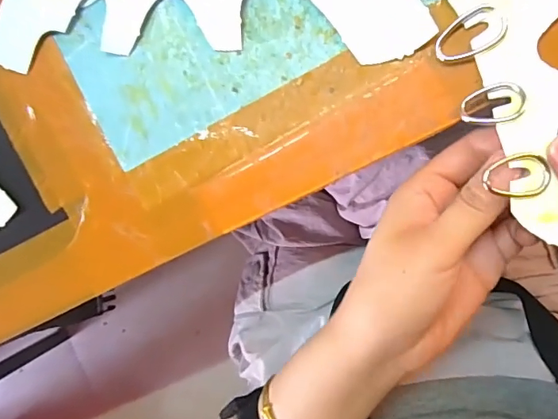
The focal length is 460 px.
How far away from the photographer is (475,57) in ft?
0.656

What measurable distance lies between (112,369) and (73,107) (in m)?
1.078

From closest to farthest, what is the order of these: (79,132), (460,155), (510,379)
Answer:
1. (460,155)
2. (79,132)
3. (510,379)

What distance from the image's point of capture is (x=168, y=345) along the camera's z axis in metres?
1.254

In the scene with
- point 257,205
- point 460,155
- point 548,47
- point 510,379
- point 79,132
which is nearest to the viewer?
point 548,47

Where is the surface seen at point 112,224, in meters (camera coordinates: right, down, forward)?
(-0.088, 0.007, 0.268)

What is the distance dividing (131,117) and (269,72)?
7.8 cm

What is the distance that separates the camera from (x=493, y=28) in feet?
0.641

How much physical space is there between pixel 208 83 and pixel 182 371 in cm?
116.3

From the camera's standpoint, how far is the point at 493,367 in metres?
0.310

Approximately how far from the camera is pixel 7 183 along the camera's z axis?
0.278 metres

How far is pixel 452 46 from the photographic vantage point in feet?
0.670

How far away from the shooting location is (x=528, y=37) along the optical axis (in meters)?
0.190

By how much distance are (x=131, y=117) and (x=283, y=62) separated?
0.282 feet

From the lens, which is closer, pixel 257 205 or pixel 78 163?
pixel 257 205

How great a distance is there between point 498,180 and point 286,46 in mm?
120

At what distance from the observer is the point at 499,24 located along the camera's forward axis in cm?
19.3

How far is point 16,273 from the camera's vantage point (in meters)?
0.292

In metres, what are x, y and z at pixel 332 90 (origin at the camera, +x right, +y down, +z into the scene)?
(0.027, -0.059, 0.224)

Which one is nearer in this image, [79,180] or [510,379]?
[79,180]

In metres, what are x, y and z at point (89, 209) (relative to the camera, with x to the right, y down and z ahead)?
(-0.101, -0.001, 0.272)

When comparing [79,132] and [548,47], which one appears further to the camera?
[79,132]

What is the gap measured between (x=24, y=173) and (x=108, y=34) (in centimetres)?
9.4
